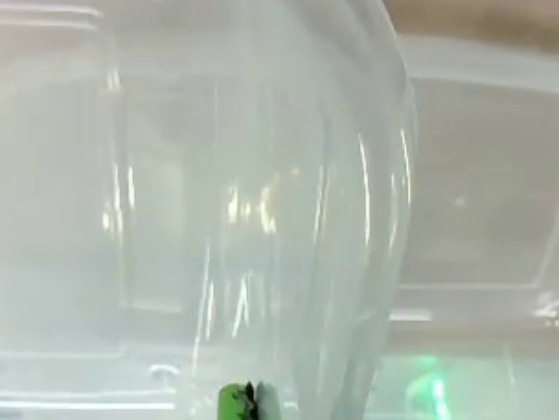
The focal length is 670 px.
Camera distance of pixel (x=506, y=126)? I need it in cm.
Close to 32.6 centimetres.
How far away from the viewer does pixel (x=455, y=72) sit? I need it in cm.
Close to 30.2 centimetres.
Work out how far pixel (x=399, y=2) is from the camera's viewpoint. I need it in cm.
Its depth is about 29.5 centimetres.
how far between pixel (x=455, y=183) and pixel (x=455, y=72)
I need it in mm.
approx 65 millimetres
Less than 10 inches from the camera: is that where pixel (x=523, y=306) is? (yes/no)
No
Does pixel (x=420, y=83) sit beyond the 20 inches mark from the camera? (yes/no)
No
